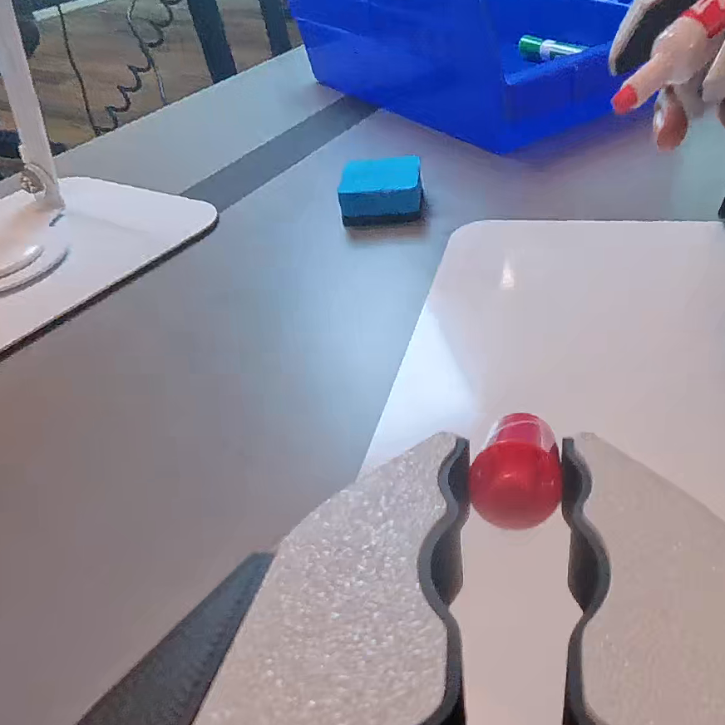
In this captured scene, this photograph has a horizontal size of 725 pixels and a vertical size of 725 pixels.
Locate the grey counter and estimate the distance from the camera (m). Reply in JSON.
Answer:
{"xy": [82, 467], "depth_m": 0.308}

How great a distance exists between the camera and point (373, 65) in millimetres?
598

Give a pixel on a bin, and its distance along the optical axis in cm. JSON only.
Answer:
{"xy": [411, 36], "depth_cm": 53.2}

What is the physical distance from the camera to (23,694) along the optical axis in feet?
0.727

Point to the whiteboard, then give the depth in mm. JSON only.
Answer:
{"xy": [713, 424], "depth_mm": 250}

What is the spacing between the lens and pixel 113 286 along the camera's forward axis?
43.4cm

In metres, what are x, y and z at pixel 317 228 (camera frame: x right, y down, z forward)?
(-0.021, -0.079, 0.457)

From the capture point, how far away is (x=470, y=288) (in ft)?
1.201

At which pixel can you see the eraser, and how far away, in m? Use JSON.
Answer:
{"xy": [381, 199], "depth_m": 0.440}

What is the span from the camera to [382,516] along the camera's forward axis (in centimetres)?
10.1

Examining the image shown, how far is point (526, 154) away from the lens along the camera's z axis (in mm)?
504

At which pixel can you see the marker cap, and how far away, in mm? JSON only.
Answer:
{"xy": [515, 471], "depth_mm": 117}

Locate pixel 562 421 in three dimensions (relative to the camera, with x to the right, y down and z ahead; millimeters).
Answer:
(84, 25, 270)

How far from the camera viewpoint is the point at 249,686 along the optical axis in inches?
2.92

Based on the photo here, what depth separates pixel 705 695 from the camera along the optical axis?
62 mm

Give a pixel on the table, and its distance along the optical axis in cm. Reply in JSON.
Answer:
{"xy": [109, 510], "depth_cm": 28.2}
